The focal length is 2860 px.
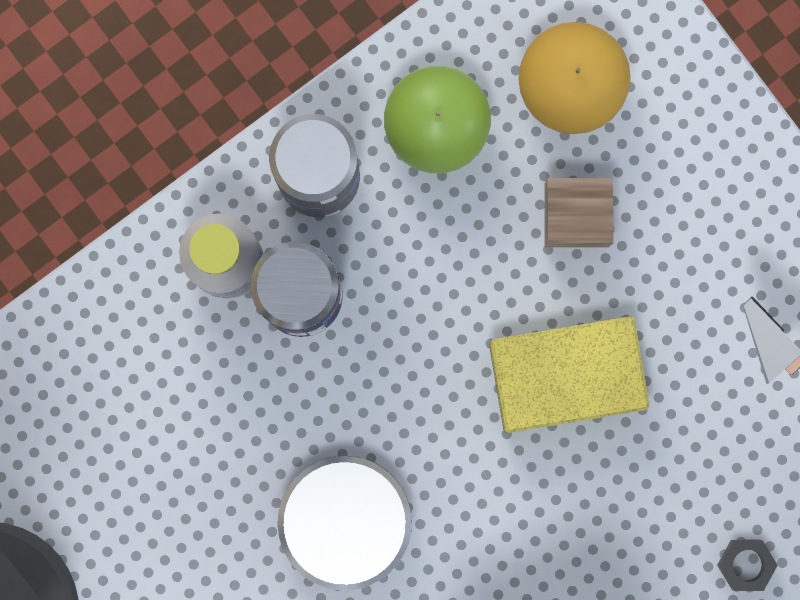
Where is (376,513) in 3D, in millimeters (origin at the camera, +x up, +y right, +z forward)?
(-135, -15, 1805)

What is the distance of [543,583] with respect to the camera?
72.38 inches

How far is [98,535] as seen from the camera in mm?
1840

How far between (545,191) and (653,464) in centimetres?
18.9

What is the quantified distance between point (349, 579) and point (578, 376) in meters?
0.193

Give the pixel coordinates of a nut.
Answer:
(765,565)

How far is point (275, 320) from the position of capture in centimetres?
171.4

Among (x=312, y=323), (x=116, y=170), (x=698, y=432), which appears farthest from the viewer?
(x=116, y=170)

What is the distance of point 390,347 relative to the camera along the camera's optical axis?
1845mm

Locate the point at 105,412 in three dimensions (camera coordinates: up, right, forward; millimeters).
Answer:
(-73, -190, 1843)

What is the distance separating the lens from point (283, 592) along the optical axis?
6.030 feet

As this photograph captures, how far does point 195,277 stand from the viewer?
1.750 m

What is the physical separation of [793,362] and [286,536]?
338 millimetres

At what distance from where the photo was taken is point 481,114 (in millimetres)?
1801

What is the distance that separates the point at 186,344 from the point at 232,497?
103 millimetres

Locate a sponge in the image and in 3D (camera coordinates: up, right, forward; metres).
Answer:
(569, 374), at (-0.047, 0.107, 1.806)

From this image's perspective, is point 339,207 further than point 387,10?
No

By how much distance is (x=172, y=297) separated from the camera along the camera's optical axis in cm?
184.7

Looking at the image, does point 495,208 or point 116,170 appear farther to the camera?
point 116,170
